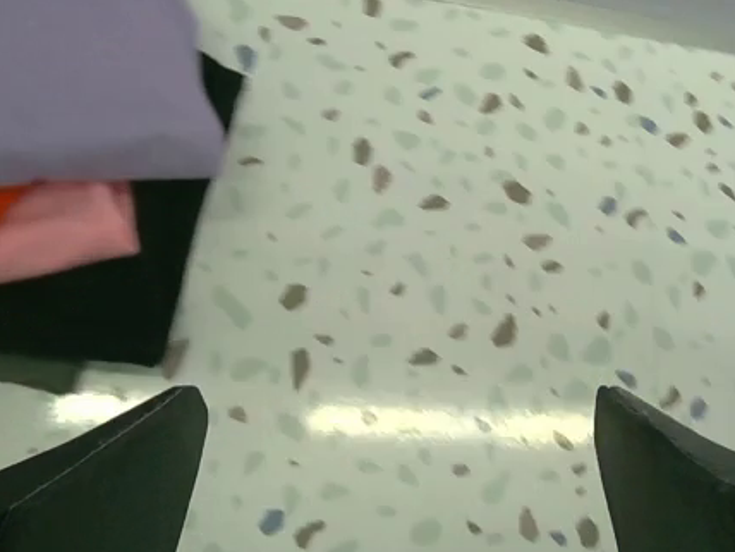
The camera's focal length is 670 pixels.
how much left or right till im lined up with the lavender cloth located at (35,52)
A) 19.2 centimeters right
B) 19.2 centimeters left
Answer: B
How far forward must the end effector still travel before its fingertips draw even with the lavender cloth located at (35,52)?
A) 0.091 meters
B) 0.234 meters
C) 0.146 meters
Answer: B
